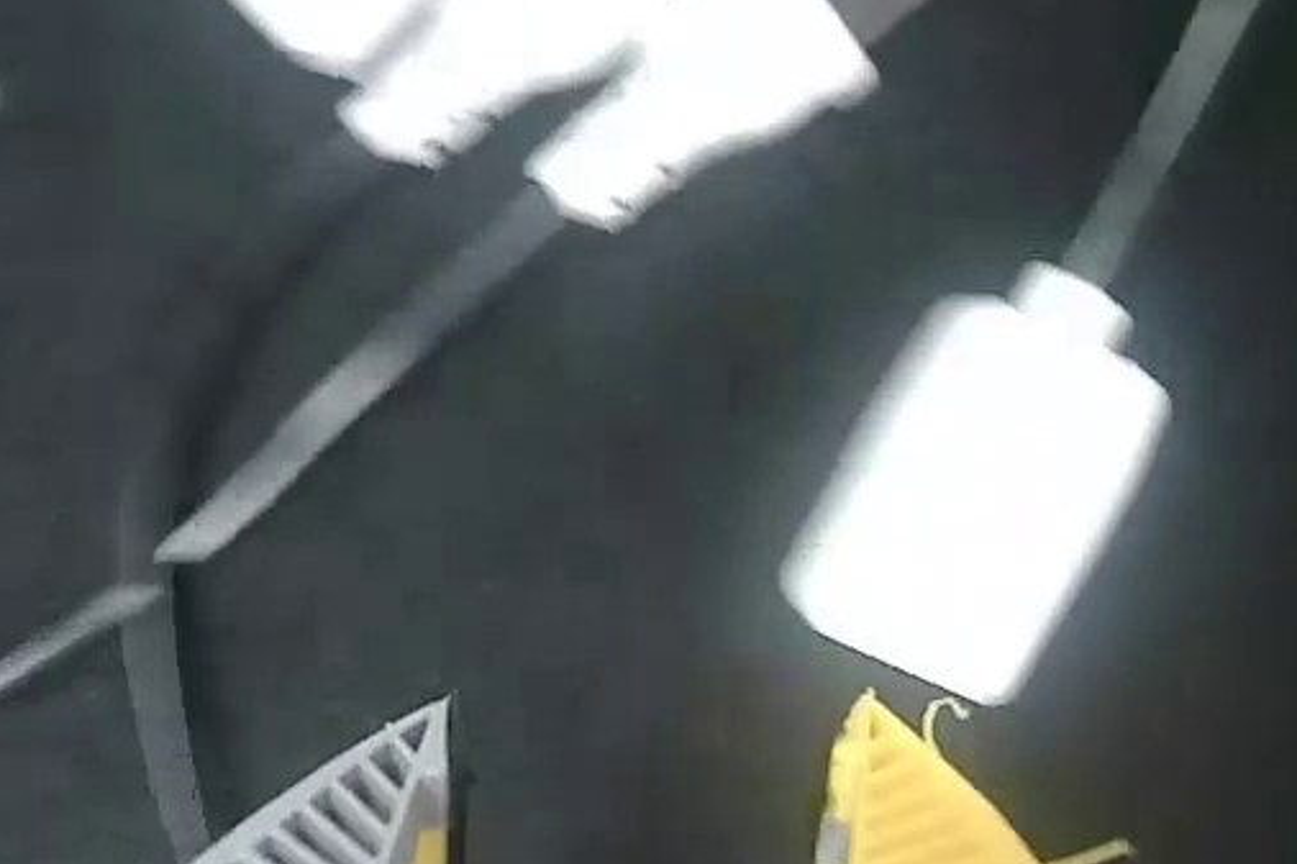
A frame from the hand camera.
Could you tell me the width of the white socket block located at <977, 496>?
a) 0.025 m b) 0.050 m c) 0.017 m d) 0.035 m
d
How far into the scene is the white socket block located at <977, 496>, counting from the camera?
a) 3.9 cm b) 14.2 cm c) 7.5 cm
b
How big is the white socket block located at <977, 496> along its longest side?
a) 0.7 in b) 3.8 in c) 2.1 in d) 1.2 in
c
